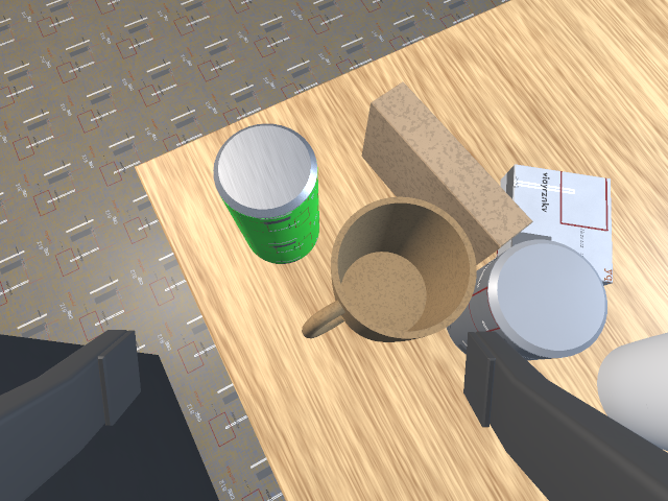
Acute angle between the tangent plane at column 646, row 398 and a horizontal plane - 86°
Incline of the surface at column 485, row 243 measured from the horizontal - 90°
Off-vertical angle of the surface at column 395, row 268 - 90°
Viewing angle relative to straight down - 16°
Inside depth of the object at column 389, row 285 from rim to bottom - 9.9 centimeters
